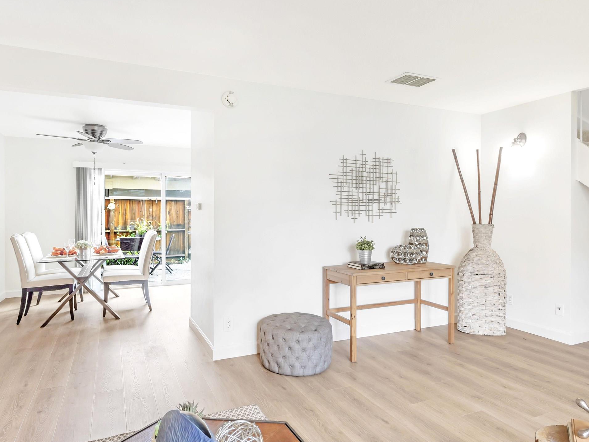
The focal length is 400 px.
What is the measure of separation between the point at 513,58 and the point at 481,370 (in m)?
2.44

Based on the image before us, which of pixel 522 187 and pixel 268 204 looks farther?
pixel 522 187

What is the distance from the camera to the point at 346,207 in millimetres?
4022

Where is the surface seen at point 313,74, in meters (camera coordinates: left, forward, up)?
(-0.15, 3.37, 1.24)

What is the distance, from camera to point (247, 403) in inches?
103

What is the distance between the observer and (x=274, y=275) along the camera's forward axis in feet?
12.0

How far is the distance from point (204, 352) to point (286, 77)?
8.35ft

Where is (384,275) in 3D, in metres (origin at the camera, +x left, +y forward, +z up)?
(-0.79, 3.60, -0.49)

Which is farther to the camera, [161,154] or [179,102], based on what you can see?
[161,154]

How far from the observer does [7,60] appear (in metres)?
2.62

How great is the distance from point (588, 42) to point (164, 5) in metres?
2.83

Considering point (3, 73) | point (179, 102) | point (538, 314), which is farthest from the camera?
point (538, 314)

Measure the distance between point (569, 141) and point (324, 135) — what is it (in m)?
2.35

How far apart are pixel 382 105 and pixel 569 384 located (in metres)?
2.90

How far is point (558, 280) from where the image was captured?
408 cm

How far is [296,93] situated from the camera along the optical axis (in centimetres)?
373

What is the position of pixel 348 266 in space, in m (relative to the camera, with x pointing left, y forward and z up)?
(-0.50, 3.80, -0.43)

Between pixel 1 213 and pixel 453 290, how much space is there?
19.9ft

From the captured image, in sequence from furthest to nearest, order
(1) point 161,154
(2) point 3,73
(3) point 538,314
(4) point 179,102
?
(1) point 161,154 → (3) point 538,314 → (4) point 179,102 → (2) point 3,73

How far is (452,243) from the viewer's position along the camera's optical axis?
15.5ft

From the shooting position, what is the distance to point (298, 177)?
377cm

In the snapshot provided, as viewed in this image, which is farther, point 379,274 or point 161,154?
point 161,154

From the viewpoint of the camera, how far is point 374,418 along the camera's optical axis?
8.14ft
